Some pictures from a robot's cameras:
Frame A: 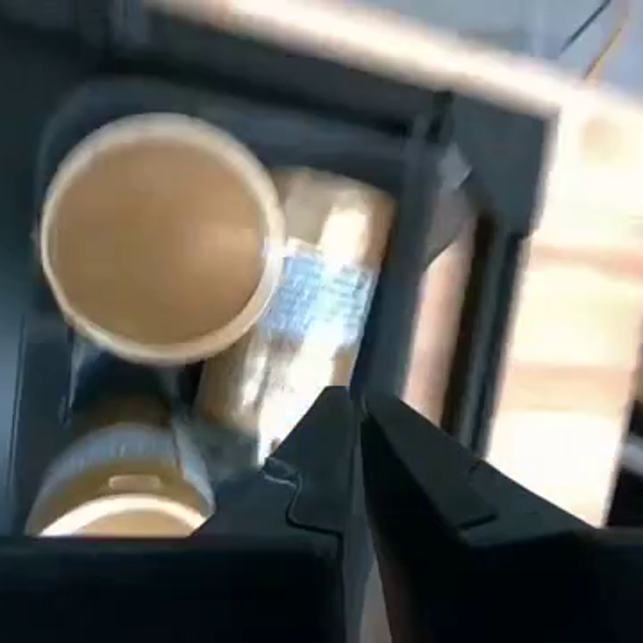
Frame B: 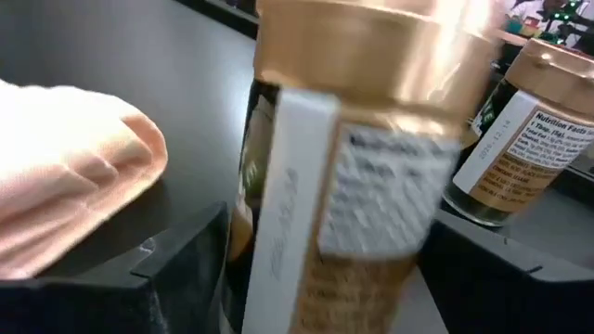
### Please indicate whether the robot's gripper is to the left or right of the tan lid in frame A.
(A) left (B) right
(B) right

